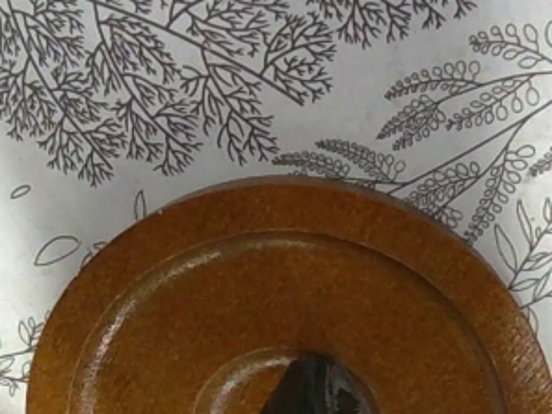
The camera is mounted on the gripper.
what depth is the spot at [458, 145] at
14.1 cm
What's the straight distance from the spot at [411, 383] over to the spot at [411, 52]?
6.4 cm
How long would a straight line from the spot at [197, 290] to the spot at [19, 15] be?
6.3 cm
